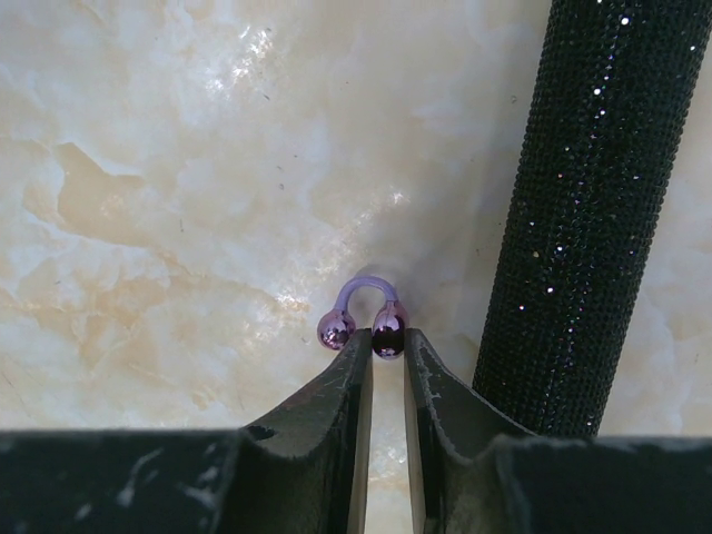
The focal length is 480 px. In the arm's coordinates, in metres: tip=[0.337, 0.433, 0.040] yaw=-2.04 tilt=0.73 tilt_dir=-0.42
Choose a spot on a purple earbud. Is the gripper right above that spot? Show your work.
Purple earbud: at (337, 323)
Where the gripper would land: (389, 335)
Gap right in the picture ≈ -0.018 m
Gap up in the picture ≈ 0.001 m
Picture right, in the arm's axes = (cos(yaw), sin(yaw)) = (cos(-2.04), sin(-2.04)) = (-0.452, -0.892)
Picture up, in the arm's axes = (-sin(yaw), cos(yaw)) = (0.892, -0.452)
Move = gap right × picture right + gap up × picture up = -0.018 × (-0.452, -0.892) + 0.001 × (0.892, -0.452) = (0.009, 0.016) m
Goal = tip + move = (0.337, 0.433) + (0.009, 0.016) = (0.346, 0.449) m
Distance to move = √(0.009² + 0.016²) = 0.018 m
Lined up (within 0.02 m)? 0.018 < 0.02, so yes
